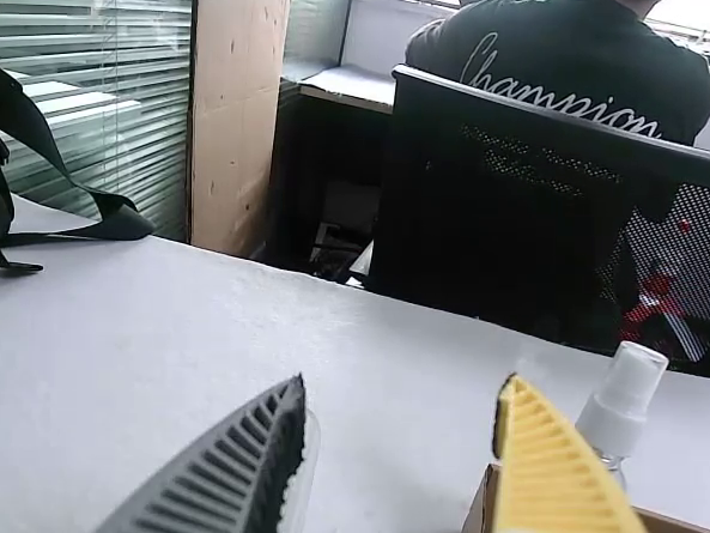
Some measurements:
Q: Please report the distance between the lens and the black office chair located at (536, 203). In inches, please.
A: 21.1 in
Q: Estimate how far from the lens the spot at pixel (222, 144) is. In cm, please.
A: 109.1 cm
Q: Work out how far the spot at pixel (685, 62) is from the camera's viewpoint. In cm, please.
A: 76.1 cm
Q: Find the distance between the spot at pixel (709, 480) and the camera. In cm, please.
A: 37.3 cm
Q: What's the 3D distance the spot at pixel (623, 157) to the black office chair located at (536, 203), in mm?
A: 86 mm
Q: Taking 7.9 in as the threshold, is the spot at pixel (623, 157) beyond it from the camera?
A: yep
